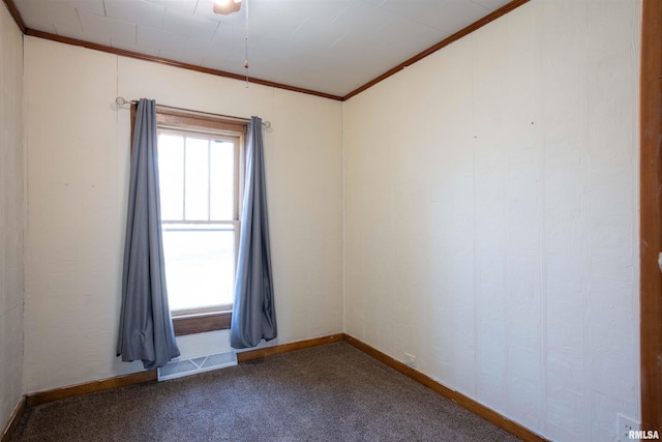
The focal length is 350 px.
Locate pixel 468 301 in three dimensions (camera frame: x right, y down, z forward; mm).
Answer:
(923, 543, 2330)

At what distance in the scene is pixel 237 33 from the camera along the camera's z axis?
240cm

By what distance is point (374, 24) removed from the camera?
2.29m

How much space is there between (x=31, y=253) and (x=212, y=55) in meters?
1.92

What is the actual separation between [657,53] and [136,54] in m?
3.11

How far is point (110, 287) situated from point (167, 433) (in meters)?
1.16

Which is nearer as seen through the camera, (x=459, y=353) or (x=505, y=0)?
(x=505, y=0)

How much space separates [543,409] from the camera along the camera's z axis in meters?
1.89

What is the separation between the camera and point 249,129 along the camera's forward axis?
310 cm

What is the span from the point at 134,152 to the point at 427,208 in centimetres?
225

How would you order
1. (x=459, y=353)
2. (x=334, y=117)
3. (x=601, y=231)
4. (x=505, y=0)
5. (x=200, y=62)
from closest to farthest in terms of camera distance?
(x=601, y=231), (x=505, y=0), (x=459, y=353), (x=200, y=62), (x=334, y=117)

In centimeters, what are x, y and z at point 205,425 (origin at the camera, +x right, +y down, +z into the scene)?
(-77, 126, 213)

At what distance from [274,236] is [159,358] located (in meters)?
1.35

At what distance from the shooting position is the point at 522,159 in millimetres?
2012

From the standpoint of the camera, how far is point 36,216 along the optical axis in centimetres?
238

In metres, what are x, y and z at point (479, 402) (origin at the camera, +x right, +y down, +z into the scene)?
(0.96, 1.17, 2.24)

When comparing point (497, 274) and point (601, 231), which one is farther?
point (497, 274)

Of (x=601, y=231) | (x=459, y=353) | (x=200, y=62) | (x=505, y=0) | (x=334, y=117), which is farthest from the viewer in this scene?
(x=334, y=117)

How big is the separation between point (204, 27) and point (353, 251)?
2267 millimetres

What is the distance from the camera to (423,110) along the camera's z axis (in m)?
2.67

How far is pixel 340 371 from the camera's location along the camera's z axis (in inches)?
114

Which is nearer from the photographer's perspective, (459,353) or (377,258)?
(459,353)

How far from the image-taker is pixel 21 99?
229 centimetres
